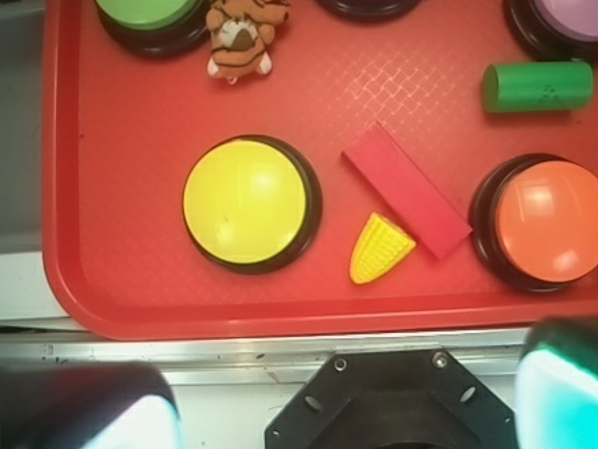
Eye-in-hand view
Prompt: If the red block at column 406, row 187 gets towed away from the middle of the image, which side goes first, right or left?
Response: right

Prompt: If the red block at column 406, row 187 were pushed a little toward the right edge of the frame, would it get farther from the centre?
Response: yes

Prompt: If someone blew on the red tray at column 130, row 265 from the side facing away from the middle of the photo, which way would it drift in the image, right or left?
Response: right

